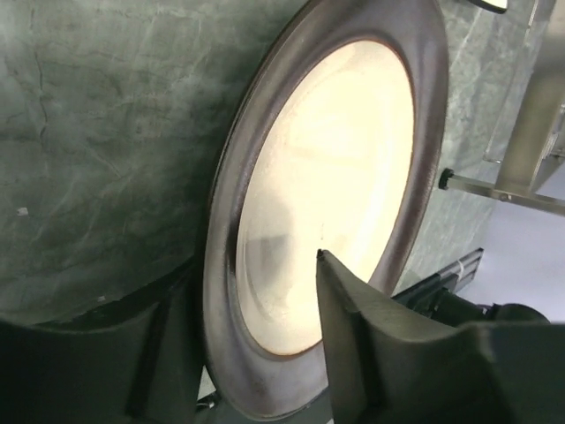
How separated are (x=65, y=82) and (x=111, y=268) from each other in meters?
0.07

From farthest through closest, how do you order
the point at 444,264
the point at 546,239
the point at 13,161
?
the point at 546,239 > the point at 444,264 > the point at 13,161

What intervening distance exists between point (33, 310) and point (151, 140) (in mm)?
68

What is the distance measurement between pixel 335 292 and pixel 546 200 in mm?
314

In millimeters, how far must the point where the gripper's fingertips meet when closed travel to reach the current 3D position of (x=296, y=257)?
37

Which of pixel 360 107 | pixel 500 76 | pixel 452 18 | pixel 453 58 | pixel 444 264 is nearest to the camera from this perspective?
pixel 360 107

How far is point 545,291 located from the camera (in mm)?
652

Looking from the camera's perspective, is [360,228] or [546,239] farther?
[546,239]

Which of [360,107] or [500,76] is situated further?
[500,76]

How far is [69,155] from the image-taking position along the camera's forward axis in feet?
0.34

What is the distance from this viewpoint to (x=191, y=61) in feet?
0.40

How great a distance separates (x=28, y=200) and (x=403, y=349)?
0.11m

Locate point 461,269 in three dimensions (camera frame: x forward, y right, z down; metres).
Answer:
(0.602, 0.316, 0.097)

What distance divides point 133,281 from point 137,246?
15 millimetres

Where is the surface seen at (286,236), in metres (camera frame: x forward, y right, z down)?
(0.173, 0.003, 0.011)

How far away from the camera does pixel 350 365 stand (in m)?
0.07

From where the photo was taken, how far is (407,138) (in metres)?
0.22

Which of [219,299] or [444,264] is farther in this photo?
[444,264]

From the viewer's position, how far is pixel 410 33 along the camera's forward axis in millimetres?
172

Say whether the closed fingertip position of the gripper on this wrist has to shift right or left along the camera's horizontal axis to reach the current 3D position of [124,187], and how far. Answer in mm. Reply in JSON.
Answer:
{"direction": "left", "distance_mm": 49}

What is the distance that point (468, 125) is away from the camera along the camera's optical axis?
0.38m

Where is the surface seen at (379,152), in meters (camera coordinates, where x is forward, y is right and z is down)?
(0.212, 0.060, -0.038)

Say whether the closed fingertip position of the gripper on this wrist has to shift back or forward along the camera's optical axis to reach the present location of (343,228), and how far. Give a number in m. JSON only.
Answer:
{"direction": "forward", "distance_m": 0.066}

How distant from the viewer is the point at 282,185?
16.0cm

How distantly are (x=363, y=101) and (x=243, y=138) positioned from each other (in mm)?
101

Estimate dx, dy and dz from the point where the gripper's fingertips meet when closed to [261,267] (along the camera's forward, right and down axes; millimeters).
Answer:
(12, -3, 7)

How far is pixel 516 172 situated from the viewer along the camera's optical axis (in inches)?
12.96
